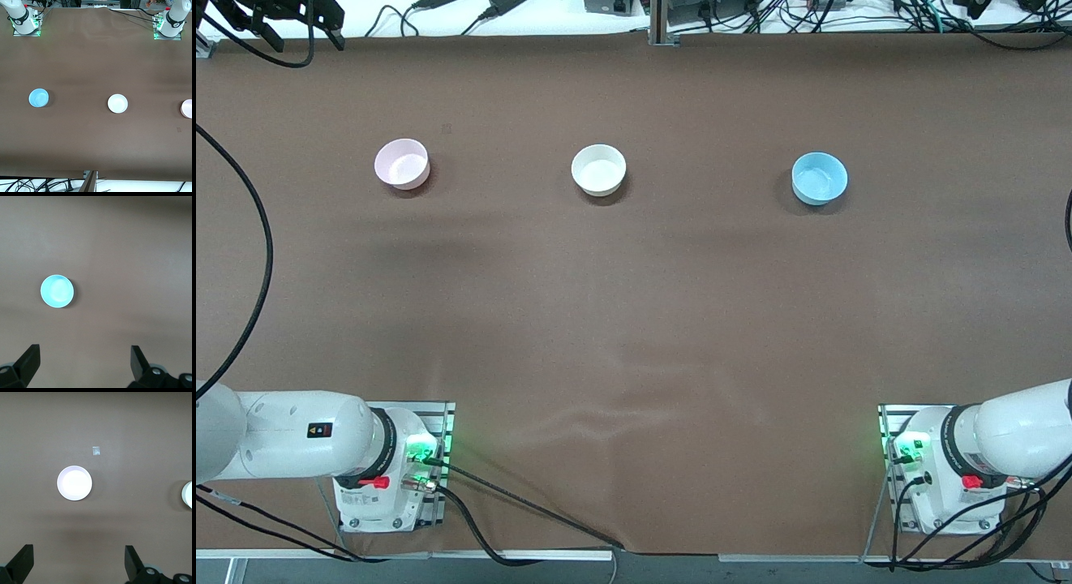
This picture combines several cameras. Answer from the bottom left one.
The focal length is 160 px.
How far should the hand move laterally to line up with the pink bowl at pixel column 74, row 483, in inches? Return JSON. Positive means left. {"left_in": 1.8}
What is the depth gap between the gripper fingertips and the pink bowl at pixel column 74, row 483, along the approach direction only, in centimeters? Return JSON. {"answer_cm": 40.7}
